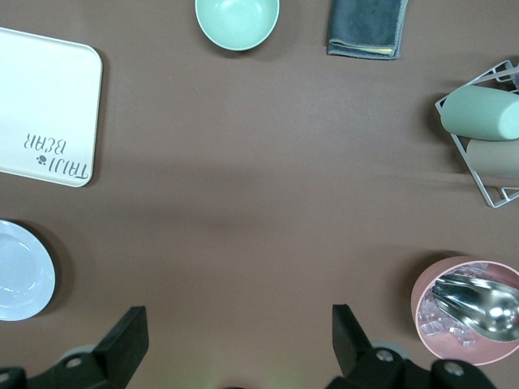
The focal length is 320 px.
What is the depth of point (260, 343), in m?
0.662
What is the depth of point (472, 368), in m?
0.095
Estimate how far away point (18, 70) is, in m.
0.583
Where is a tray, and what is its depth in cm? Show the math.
Position in the image: (49, 76)
Edge pixels: (39, 179), (52, 38)
Apparent size = sqrt((52 - 39)**2 + (179 - 38)**2) = 142 px
Real size ~ 26.7 cm
Depth = focal length * real size / apparent size = 320 * 26.7 / 142 = 60.2 cm
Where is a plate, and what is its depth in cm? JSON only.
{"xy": [27, 275], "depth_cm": 65.1}
